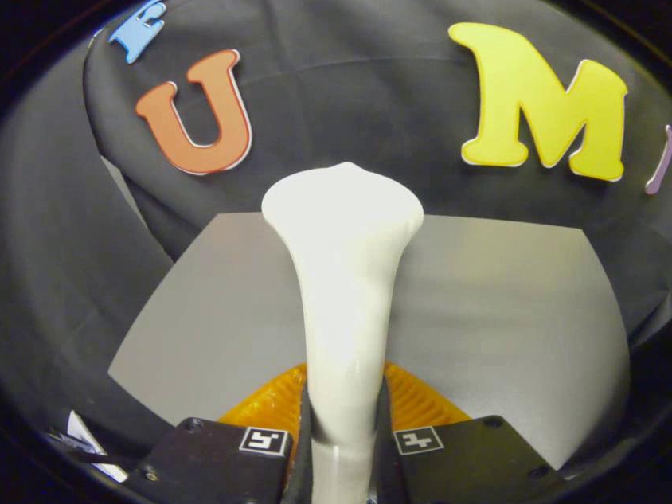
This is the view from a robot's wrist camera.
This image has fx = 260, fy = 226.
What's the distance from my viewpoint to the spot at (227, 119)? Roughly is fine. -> 15 in.
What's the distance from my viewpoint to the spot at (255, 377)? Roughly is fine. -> 6 in.
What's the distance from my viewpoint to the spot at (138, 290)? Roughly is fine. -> 21 in.
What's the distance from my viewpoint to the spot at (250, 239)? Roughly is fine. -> 10 in.
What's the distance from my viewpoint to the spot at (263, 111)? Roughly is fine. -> 14 in.
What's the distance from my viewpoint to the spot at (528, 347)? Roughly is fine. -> 5 in.
